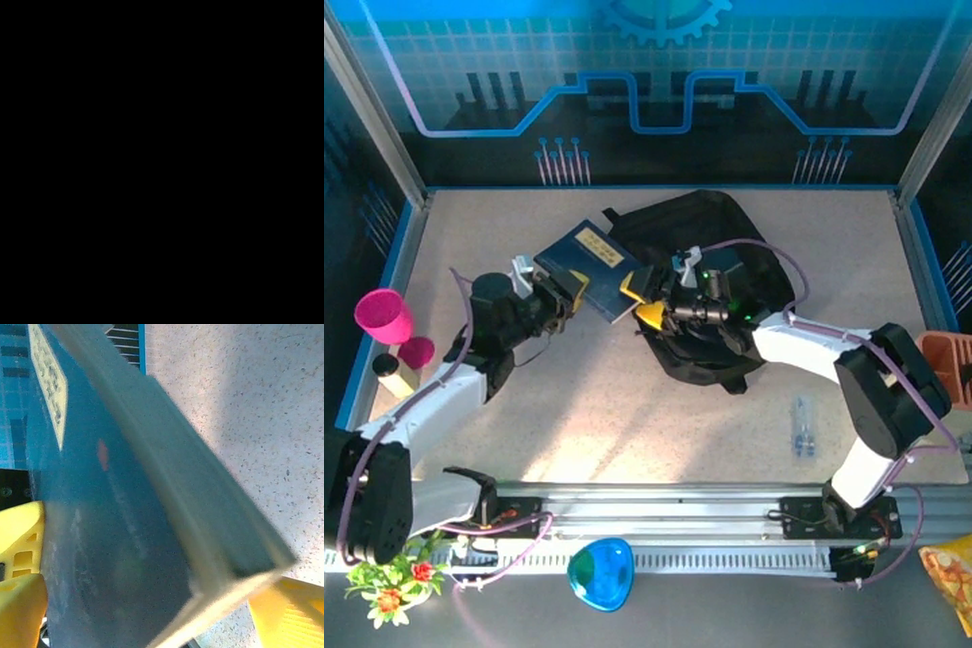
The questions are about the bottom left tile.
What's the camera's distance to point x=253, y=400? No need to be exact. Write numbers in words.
twenty-eight centimetres

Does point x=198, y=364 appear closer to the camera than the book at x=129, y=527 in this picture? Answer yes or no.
no

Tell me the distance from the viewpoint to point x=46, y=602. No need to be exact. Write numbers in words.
nine centimetres

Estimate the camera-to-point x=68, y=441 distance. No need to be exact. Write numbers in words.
eight centimetres

